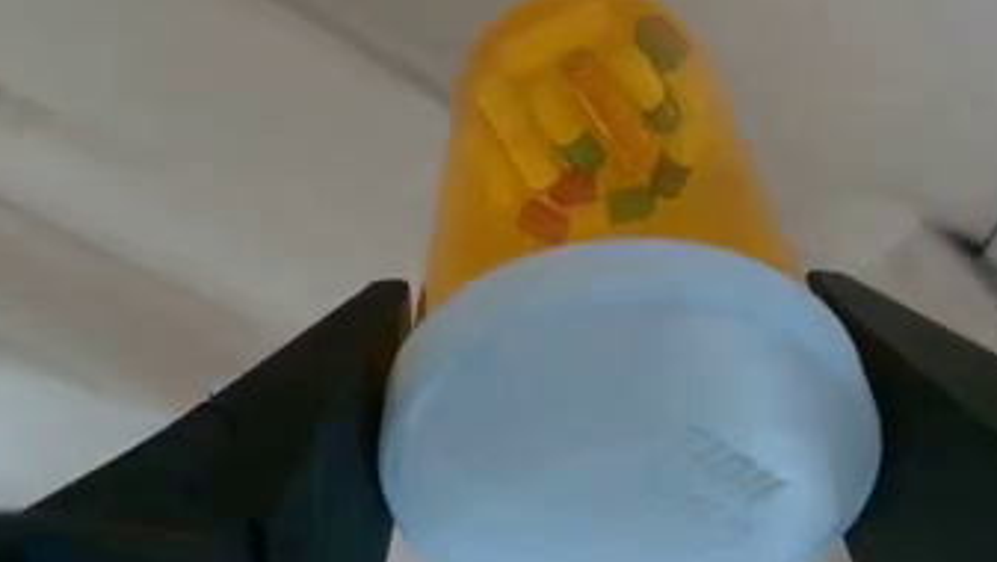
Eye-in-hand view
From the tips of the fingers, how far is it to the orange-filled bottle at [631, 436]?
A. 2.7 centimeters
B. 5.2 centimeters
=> A. 2.7 centimeters
